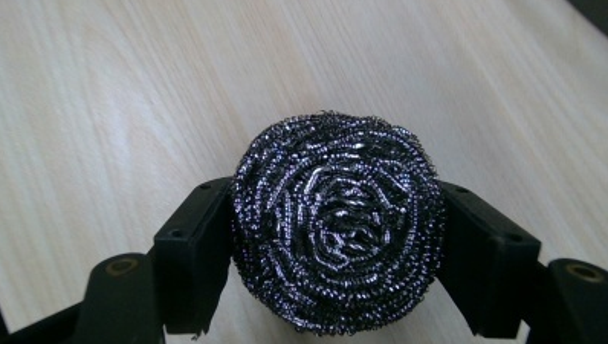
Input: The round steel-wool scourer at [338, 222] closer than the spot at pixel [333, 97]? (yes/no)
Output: yes
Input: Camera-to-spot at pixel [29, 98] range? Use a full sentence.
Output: The depth of the spot at pixel [29, 98] is 12.2 cm.
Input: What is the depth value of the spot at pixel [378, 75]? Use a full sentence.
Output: The range from the camera to the spot at pixel [378, 75] is 12.8 cm.
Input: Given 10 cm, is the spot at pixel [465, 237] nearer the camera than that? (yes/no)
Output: yes
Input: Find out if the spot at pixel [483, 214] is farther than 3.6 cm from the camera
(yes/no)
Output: yes
